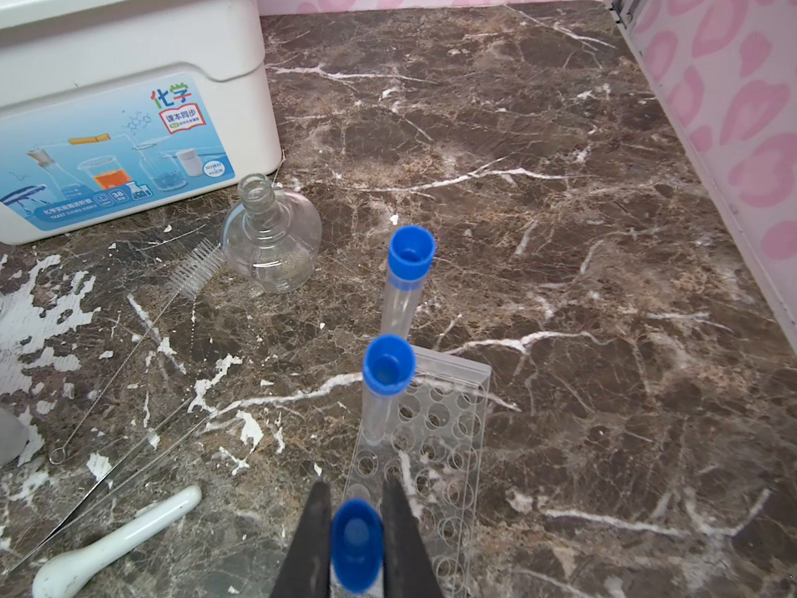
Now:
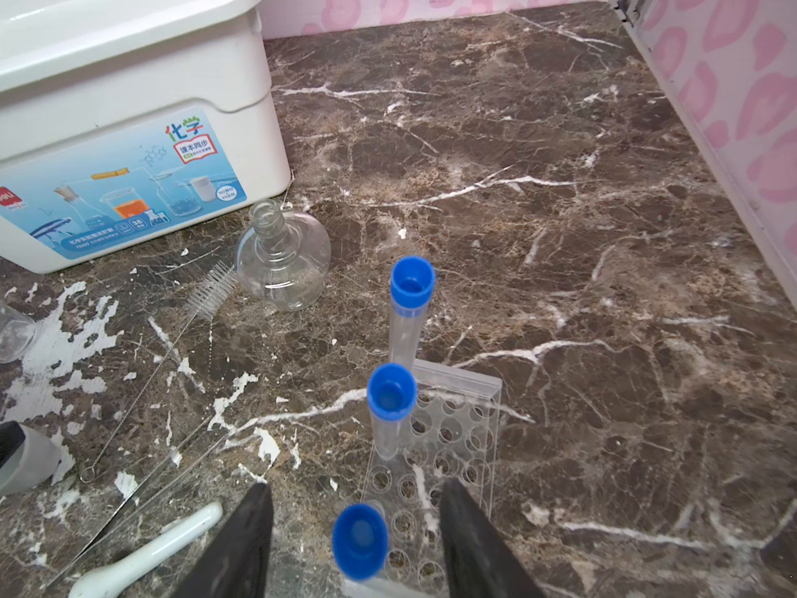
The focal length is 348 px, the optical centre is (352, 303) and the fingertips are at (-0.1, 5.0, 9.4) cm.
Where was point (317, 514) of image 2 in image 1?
[300, 499]
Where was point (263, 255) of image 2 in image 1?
[251, 232]
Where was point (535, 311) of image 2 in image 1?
[524, 301]
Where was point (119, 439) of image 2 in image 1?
[93, 419]
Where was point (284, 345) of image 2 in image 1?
[271, 327]
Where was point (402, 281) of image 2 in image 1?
[401, 251]
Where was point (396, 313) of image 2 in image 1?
[392, 287]
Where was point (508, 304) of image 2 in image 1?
[497, 293]
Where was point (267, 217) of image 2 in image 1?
[257, 192]
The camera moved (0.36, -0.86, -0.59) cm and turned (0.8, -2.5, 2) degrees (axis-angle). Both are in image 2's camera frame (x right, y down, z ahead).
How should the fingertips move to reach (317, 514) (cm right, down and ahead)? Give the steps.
Same point in image 1: (300, 499)
Lens distortion: small
Corrected for the turn = (300, 499) rotated by (-0.8, 2.5, -2) degrees = (322, 506)
Parallax in y = 506 - 514 = -8 px, too small to triangulate
Depth ≈ 23.8 cm
Right of the camera ≈ -2.4 cm
Down from the camera ≈ 13.5 cm
From the fingertips = (right, down, depth) - fingertips = (-2.4, 13.5, 23.8) - (-0.1, 5.0, 9.4) = (-2.3, 8.5, 14.4) cm
Would closing now pinch that exact spot? no
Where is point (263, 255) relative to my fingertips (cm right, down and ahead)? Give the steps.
Same point in image 1: (251, 232)
Lens distortion: small, but non-square pixels can throw off triangulation
Depth ≈ 26.3 cm
Right of the camera ≈ -6.8 cm
Down from the camera ≈ -3.4 cm
From the fingertips = (right, down, depth) - fingertips = (-6.8, -3.4, 26.3) - (-0.1, 5.0, 9.4) = (-6.7, -8.4, 16.9) cm
Would closing now pinch that exact spot? no
